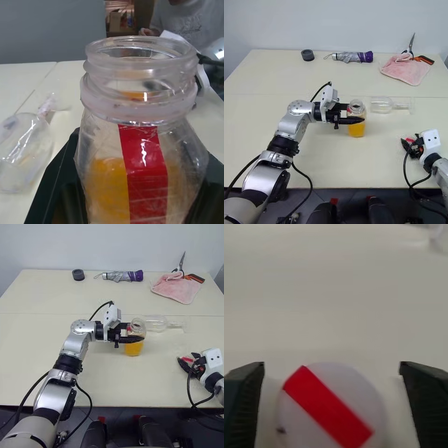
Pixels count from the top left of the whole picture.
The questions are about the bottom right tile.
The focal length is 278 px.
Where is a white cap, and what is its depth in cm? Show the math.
Location: (332, 421)
Opposite edges: (276, 425), (386, 425)
Size in the image = 386 − 276 = 110 px
Physical size ≈ 3.5 cm
Depth = focal length × physical size ÷ size in the image = 278 × 3.5 ÷ 110 = 8.8 cm
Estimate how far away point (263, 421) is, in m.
0.094
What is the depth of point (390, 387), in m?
0.102
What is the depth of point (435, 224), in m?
0.206
